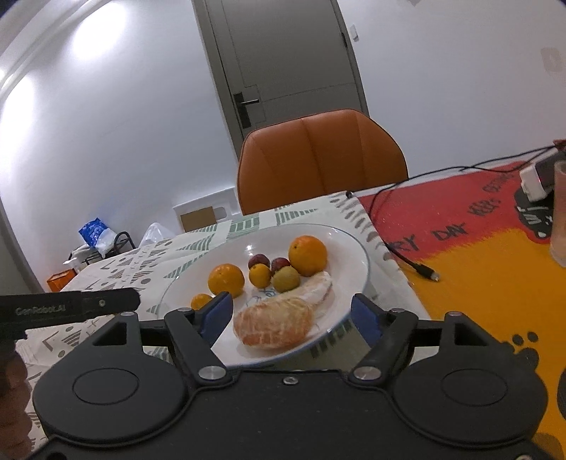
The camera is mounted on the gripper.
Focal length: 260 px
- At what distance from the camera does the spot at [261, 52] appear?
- 1.35 m.
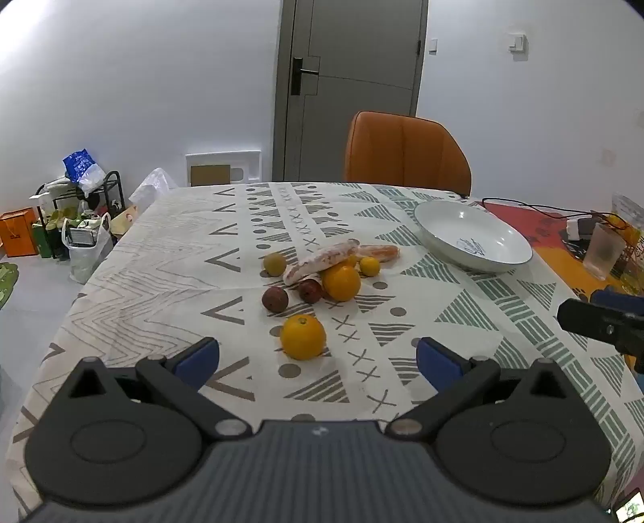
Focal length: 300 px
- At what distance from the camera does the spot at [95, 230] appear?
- 1.29 m.
